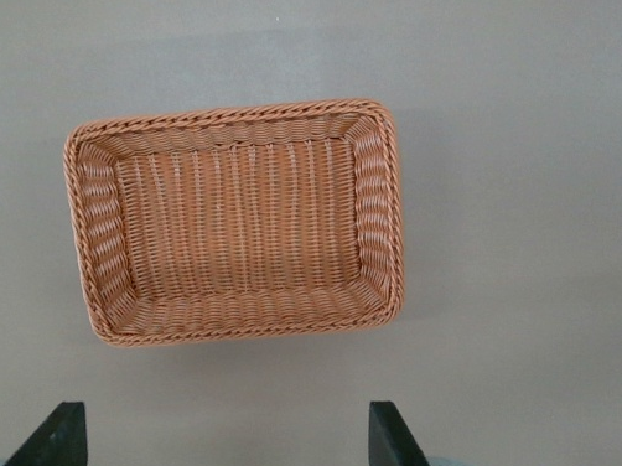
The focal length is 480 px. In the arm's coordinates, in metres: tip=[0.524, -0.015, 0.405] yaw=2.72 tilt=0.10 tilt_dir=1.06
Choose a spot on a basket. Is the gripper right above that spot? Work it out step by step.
Basket: at (228, 222)
Spot straight below the gripper: (253, 220)
Error right in the image ≈ -0.029 m
Error up in the image ≈ -0.002 m
Image right, in the arm's axes = (cos(yaw), sin(yaw)) = (cos(2.72), sin(2.72)) = (-0.912, 0.409)
Image up, in the arm's axes = (-sin(yaw), cos(yaw)) = (-0.409, -0.912)
Move = error right × image right + error up × image up = -0.029 × (-0.912, 0.409) + (-0.002) × (-0.409, -0.912) = (0.027, -0.010) m
Goal = tip + move = (0.524, -0.015) + (0.027, -0.010) = (0.551, -0.025) m
Length of the move = √(0.027² + (-0.010)²) = 0.029 m
Lined up (within 0.02 m)? 0.029 ≥ 0.02, so no
